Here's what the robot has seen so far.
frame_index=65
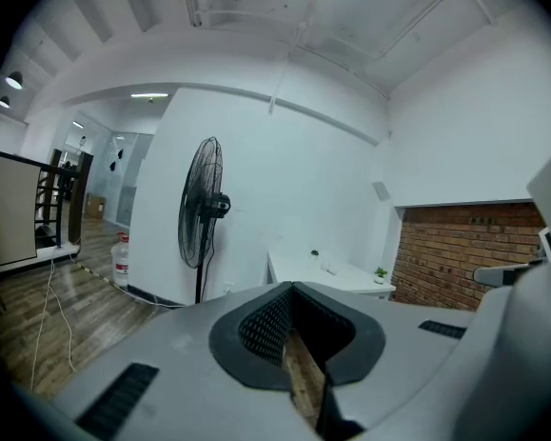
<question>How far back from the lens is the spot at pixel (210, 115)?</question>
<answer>About 40.6 inches.</answer>
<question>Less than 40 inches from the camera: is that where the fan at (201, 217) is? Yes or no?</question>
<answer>Yes.</answer>
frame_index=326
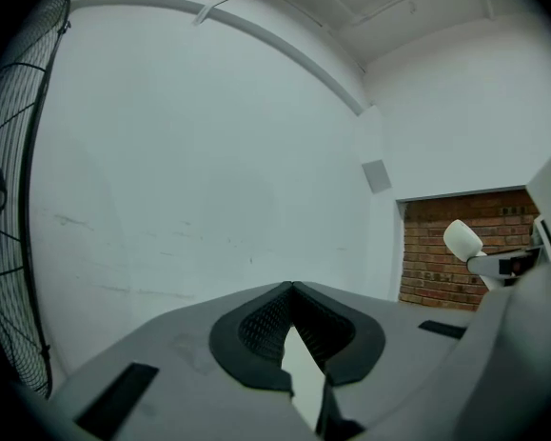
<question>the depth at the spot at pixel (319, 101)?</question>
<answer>About 25.0 inches.</answer>
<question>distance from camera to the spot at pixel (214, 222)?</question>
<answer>About 15.1 inches.</answer>
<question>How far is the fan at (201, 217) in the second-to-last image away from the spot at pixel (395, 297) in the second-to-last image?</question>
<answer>About 70.1 inches.</answer>
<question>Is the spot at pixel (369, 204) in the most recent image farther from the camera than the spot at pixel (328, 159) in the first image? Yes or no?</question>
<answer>No.</answer>
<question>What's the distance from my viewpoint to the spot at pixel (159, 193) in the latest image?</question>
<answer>About 12.2 inches.</answer>
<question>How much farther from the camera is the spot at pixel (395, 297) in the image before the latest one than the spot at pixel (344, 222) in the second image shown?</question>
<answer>14.5 inches.</answer>
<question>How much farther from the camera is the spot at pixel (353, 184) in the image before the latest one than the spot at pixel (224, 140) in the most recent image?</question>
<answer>33.7 inches.</answer>
